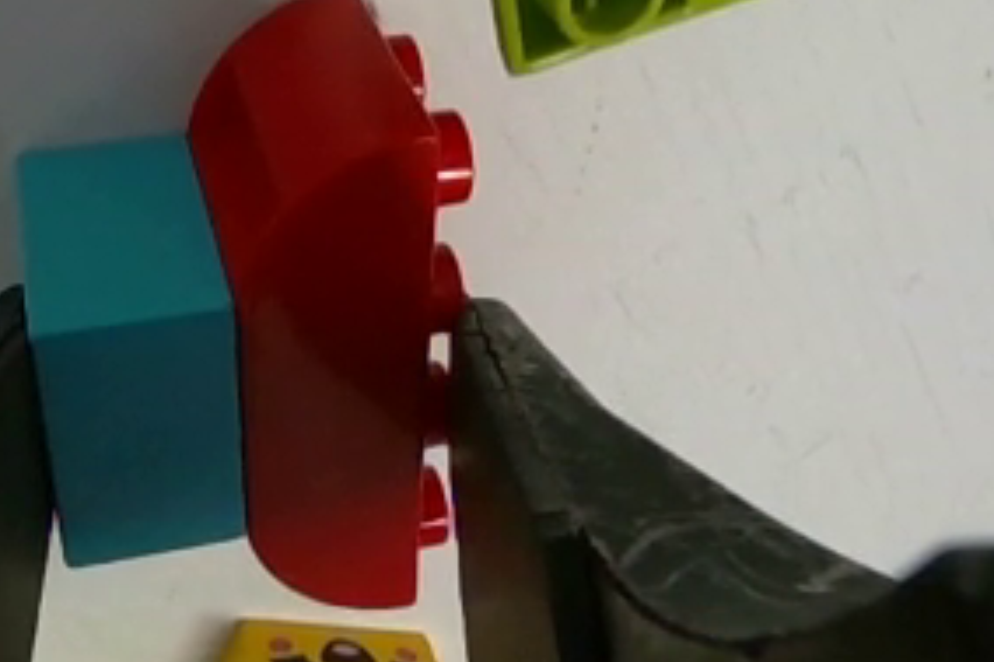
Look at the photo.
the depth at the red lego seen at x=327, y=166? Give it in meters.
~0.125 m.

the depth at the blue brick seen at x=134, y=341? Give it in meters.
~0.129 m.

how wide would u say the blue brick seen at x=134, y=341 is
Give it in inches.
~0.7 in.

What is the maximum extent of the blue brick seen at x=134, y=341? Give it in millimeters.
~43 mm.

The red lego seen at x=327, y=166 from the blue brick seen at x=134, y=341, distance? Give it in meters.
~0.025 m.

